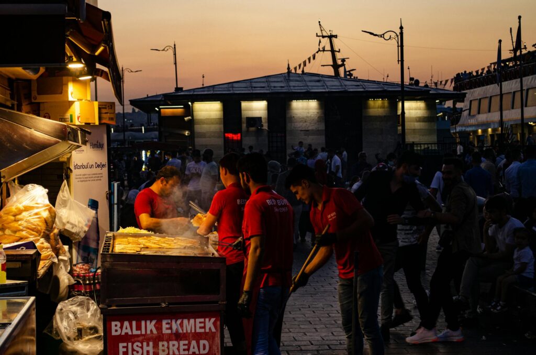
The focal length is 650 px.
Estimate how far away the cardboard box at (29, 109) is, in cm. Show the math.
Edge pixels: (20, 109), (40, 109)
Real size ≈ 33.1 cm
Size in pixels = 40 - 20 = 20 px
Distance from the camera = focal length × real size / size in pixels = 650 × 33.1 / 20 = 1075.8 cm
